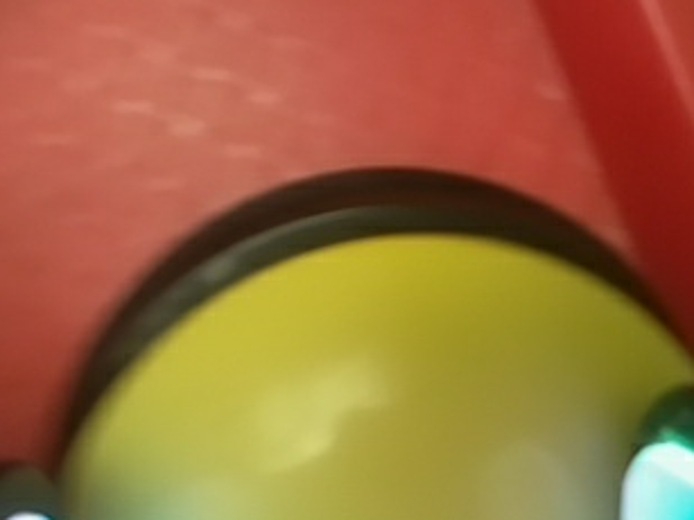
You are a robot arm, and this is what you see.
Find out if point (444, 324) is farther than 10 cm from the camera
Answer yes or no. no
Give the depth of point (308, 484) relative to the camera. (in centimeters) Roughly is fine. about 7 cm
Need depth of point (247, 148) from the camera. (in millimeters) about 104 mm
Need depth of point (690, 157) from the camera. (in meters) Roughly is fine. about 0.09 m
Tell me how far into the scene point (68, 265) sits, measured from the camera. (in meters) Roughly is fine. about 0.10 m
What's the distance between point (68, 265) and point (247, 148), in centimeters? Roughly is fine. about 3 cm
